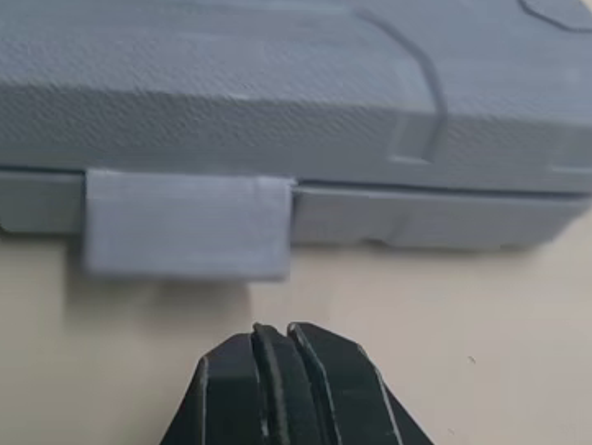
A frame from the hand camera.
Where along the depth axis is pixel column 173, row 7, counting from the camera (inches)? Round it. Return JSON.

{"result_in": 5}

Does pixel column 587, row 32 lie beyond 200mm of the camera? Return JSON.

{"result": false}

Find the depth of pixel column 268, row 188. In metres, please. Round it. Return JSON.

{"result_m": 0.12}

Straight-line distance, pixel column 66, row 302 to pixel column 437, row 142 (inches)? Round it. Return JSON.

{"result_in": 3}

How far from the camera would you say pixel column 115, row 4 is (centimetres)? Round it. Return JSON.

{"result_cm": 12}

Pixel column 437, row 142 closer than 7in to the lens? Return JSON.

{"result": true}

